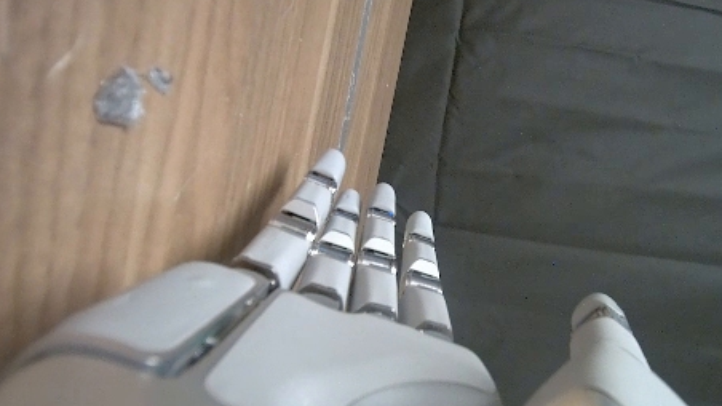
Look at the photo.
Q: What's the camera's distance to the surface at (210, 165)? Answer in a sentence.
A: That's 13.6cm.
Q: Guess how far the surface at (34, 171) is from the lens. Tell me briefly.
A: Depth: 8.2cm.
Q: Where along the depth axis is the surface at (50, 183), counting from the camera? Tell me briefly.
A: Roughly 8.6cm.
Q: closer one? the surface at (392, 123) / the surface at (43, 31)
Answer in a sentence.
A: The closer one is the surface at (43, 31).
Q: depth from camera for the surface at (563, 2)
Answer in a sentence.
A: It's about 52.0cm away.
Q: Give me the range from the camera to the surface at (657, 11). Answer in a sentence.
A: Its depth is about 50.0cm.
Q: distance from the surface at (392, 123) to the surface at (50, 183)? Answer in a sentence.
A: I'd say 50.4cm.
